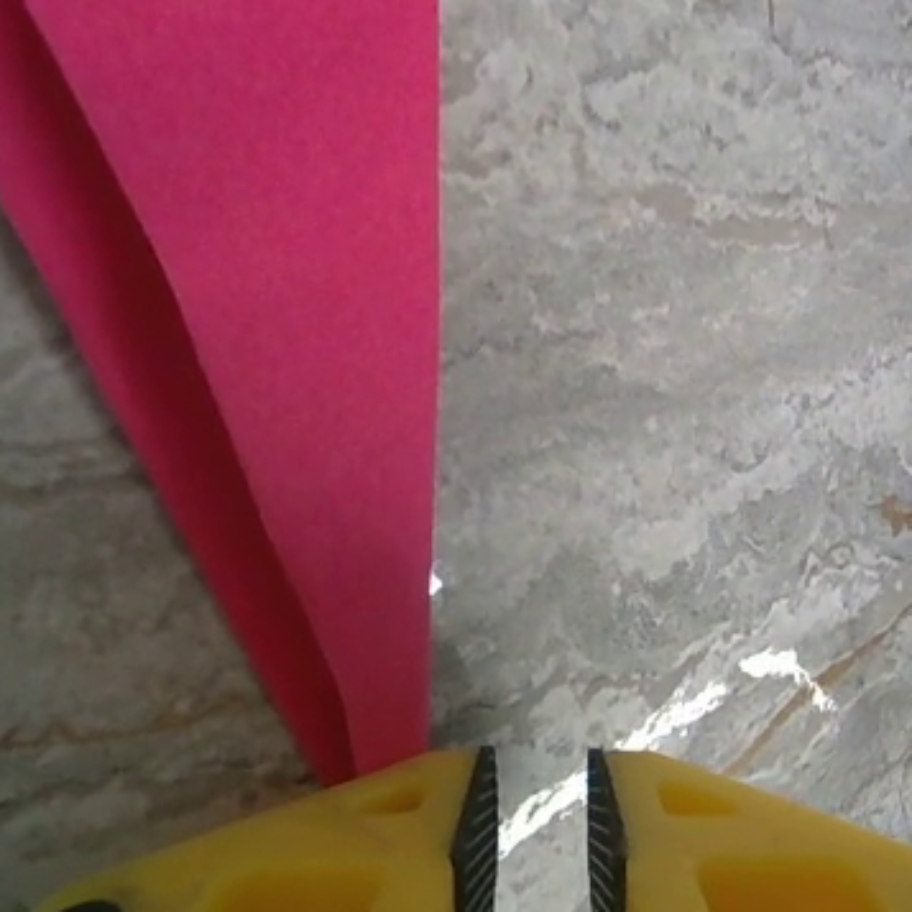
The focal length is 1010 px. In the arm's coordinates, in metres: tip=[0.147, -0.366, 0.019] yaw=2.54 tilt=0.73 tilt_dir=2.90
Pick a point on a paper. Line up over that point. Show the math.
Paper: at (169, 29)
Going straight down, the gripper lands at: (490, 771)
Error right in the image ≈ -0.027 m
Error up in the image ≈ 0.066 m
Image right, in the arm's axes = (cos(yaw), sin(yaw)) = (cos(2.54), sin(2.54)) = (-0.824, 0.566)
Image up, in the arm's axes = (-sin(yaw), cos(yaw)) = (-0.566, -0.824)
Move = error right × image right + error up × image up = -0.027 × (-0.824, 0.566) + 0.066 × (-0.566, -0.824) = (-0.015, -0.070) m
New position = tip + move = (0.147, -0.366) + (-0.015, -0.070) = (0.132, -0.436) m
Length of the move = √((-0.015)² + (-0.070)²) = 0.072 m
Lined up before the move (within 0.02 m)? 0.072 ≥ 0.02, so no
